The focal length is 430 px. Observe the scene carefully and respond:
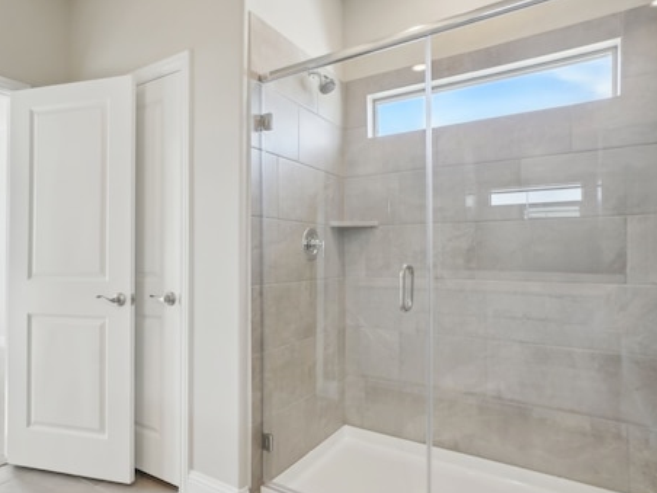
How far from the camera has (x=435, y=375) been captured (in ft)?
7.79

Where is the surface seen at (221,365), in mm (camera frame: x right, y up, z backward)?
(-487, -541, -1890)

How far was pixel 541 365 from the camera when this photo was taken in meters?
2.25

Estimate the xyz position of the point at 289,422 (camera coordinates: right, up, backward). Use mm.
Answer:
(-200, -892, -2142)

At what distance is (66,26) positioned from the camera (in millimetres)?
2485

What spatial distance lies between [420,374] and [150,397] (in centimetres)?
144

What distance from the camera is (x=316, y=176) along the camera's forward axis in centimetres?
235

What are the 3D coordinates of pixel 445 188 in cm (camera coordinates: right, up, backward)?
(61, 31, -241)

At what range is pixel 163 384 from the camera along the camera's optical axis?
2071 mm

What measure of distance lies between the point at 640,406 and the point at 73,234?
2.81 m

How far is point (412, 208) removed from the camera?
2.37 m

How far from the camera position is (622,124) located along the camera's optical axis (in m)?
2.11

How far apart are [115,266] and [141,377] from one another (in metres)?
0.60

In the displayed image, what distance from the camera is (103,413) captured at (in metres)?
2.06

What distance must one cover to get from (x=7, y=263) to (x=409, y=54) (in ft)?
7.76

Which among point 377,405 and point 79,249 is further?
point 377,405

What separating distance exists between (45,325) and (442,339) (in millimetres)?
2140

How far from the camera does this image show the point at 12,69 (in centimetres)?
219

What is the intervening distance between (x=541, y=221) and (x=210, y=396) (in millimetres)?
1809
